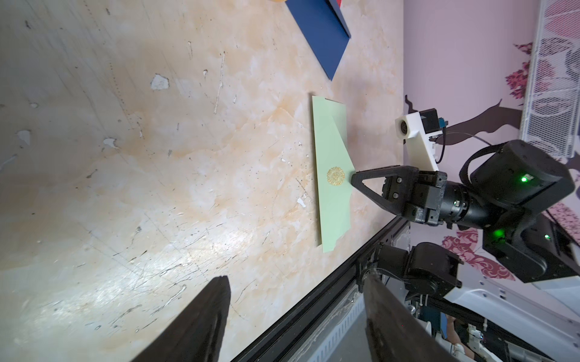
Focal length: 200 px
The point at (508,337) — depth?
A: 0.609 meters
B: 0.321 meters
B
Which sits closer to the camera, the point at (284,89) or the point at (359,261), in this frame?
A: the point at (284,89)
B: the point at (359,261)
A
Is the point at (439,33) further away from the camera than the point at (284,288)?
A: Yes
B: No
A
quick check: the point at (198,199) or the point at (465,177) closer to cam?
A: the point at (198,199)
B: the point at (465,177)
A
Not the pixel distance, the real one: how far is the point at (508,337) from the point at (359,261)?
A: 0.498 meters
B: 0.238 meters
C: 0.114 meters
B
